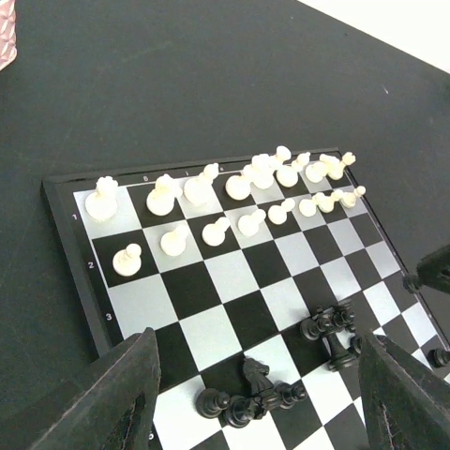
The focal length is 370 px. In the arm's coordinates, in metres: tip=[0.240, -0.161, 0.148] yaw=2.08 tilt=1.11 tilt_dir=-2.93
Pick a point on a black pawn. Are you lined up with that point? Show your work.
Black pawn: pixel (212, 402)
Going straight down, the gripper lands at: (128, 410)
Gap right in the picture ≈ 0.036 m
Gap up in the picture ≈ 0.004 m
Picture right, in the arm's axes = (cos(yaw), sin(yaw)) = (cos(2.08), sin(2.08)) = (-0.487, 0.873)
Picture up, in the arm's axes = (-sin(yaw), cos(yaw)) = (-0.873, -0.487)
Move = gap right × picture right + gap up × picture up = 0.036 × (-0.487, 0.873) + 0.004 × (-0.873, -0.487) = (-0.021, 0.029) m
Goal = tip + move = (0.240, -0.161) + (-0.021, 0.029) = (0.219, -0.132) m
Distance to move = √((-0.021)² + 0.029²) = 0.036 m
Lined up (within 0.02 m)? 0.036 ≥ 0.02, so no
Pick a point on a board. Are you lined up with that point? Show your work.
Board: pixel (222, 304)
Going straight down, the gripper lands at: (128, 410)
Gap right in the picture ≈ 0.044 m
Gap up in the picture ≈ 0.064 m
Picture right, in the arm's axes = (cos(yaw), sin(yaw)) = (cos(2.08), sin(2.08)) = (-0.487, 0.873)
Picture up, in the arm's axes = (-sin(yaw), cos(yaw)) = (-0.873, -0.487)
Move = gap right × picture right + gap up × picture up = 0.044 × (-0.487, 0.873) + 0.064 × (-0.873, -0.487) = (-0.077, 0.007) m
Goal = tip + move = (0.240, -0.161) + (-0.077, 0.007) = (0.163, -0.154) m
Distance to move = √((-0.077)² + 0.007²) = 0.077 m
Lined up (within 0.02 m)? 0.077 ≥ 0.02, so no
